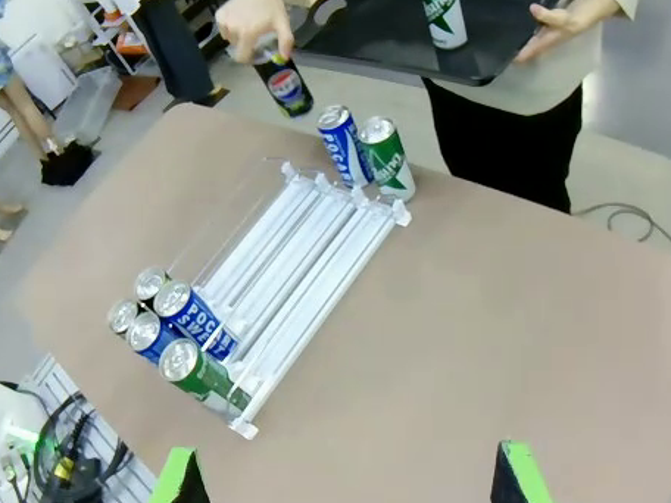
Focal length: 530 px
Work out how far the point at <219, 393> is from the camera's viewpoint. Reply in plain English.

Close to 604 mm.

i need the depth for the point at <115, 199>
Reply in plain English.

Roughly 1066 mm from the viewpoint.

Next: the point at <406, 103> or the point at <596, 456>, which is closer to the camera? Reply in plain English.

Going with the point at <596, 456>.

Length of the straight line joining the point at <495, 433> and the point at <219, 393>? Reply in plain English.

roughly 319 mm

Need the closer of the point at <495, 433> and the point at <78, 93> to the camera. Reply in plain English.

The point at <495, 433> is nearer the lens.

